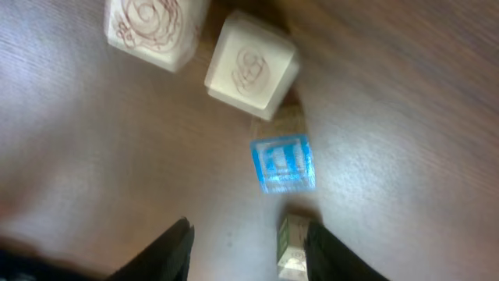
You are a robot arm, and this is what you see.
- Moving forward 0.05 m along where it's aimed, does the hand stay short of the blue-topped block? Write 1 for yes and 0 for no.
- 0
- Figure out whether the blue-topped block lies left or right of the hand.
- right
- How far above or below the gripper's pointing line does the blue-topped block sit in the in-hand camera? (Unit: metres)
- 0.010 m up
